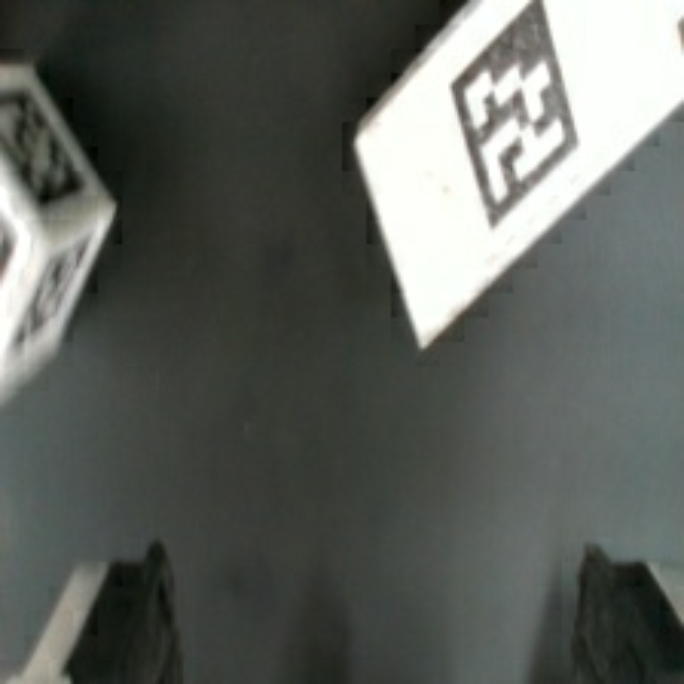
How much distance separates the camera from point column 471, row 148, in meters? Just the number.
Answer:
0.101
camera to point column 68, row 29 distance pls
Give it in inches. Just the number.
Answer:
5.1
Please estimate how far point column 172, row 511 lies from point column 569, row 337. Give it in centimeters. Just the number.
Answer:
12.4
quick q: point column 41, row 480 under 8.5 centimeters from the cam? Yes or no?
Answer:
No.
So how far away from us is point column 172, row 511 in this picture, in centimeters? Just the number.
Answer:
15.4
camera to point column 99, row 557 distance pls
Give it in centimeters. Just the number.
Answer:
15.8
